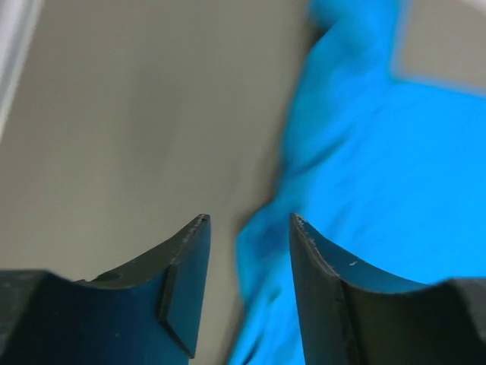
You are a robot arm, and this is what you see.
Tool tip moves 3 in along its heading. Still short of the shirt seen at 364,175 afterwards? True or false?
True
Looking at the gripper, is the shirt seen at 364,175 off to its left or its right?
My answer: right.
